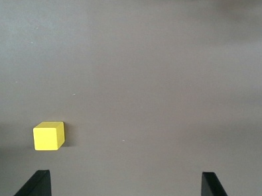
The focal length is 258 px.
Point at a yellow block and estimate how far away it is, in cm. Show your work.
Location: (49, 135)
Opposite edges: (33, 135), (65, 135)
Apparent span = 65 - 33 = 32 px
Physical span ≈ 6.8 cm
Depth = focal length * physical span / apparent span = 258 * 6.8 / 32 = 54.8 cm
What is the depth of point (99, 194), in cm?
60.4
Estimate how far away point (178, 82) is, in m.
0.564
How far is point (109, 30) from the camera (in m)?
0.550
